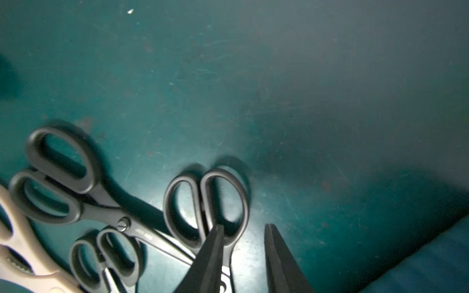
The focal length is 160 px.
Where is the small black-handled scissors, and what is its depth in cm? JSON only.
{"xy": [108, 260], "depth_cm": 13.9}
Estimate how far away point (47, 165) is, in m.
0.136
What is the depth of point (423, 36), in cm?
12.2
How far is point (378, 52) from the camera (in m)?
0.124
